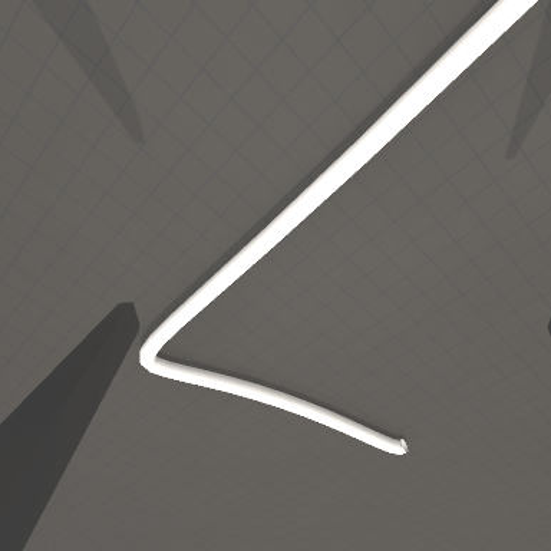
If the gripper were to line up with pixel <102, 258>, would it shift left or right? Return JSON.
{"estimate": "left"}
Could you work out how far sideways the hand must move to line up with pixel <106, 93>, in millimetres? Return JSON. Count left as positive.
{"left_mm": 65}
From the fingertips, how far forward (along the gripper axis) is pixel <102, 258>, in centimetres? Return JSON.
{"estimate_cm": 4.8}
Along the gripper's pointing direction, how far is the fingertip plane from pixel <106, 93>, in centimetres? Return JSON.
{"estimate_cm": 4.7}
